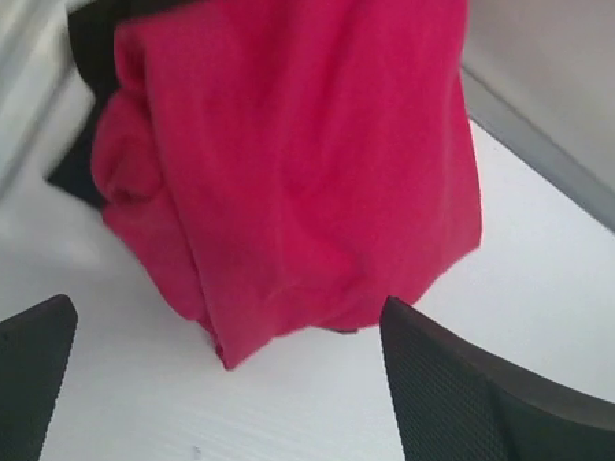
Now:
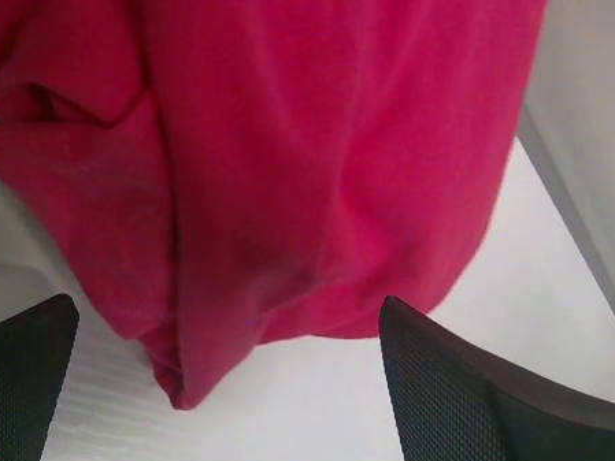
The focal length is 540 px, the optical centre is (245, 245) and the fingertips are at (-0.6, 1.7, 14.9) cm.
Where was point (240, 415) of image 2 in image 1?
[282, 385]
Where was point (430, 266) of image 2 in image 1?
[377, 269]
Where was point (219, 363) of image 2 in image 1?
[246, 338]
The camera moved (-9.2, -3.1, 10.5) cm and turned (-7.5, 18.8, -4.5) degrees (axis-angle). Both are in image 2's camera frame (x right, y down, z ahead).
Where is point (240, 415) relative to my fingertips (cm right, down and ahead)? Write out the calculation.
Match in image 1: (282, 385)
Lens distortion: small
Without the rotation = (282, 385) rotated by (7.5, -18.8, 4.5) degrees = (94, 310)
Parallax in x = 94 - 240 = -146 px
Pixels from centre = 94 - 245 = -151 px
Depth = (focal length * move right - pixels from centre * move ahead) / parallax = (540 * (-9.2) - (-151) * 10.5) / (-146) = (-4968 - (-1585.5)) / (-146) = -3382.5 / (-146) = 23.2 cm
Right of the camera = (x - centre x) * depth / focal length = (240 - 245) * 23.2 / 540 = -0.2 cm
Down from the camera = (y - centre y) * depth / focal length = (415 - 245) * 23.2 / 540 = 7.3 cm
From the fingertips = (right, down, depth) - fingertips = (-0.2, 7.3, 23.2) - (-0.6, 1.7, 14.9) = (0.4, 5.6, 8.3) cm
Is that point where the fingertips would close? no
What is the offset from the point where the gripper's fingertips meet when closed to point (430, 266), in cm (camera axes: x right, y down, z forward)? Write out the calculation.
Match in image 1: (377, 269)
Lens distortion: small
Without the rotation = (377, 269) rotated by (7.5, -18.8, 4.5) degrees = (198, 201)
Parallax in x = 198 - 430 = -232 px
Pixels from centre = 198 - 245 = -47 px
Depth = (focal length * move right - pixels from centre * move ahead) / parallax = (540 * (-9.2) - (-47) * 10.5) / (-232) = (-4968 - (-493.5)) / (-232) = -4474.5 / (-232) = 19.3 cm
Right of the camera = (x - centre x) * depth / focal length = (430 - 245) * 19.3 / 540 = 6.6 cm
Down from the camera = (y - centre y) * depth / focal length = (266 - 245) * 19.3 / 540 = 0.8 cm
From the fingertips = (right, down, depth) - fingertips = (6.6, 0.8, 19.3) - (-0.6, 1.7, 14.9) = (7.2, -0.9, 4.4) cm
Is that point where the fingertips would close? no
